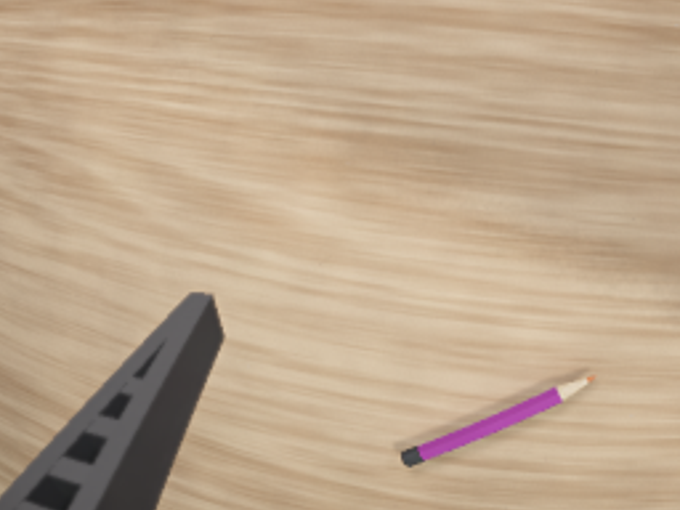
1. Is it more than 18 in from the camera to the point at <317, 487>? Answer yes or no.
no
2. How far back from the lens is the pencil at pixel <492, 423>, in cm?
22.3 cm
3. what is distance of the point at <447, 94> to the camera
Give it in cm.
21.4 cm
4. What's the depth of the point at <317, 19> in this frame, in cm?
22.2 cm
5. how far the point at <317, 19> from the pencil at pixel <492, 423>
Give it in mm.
175 mm
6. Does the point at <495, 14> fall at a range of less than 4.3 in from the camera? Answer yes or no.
no
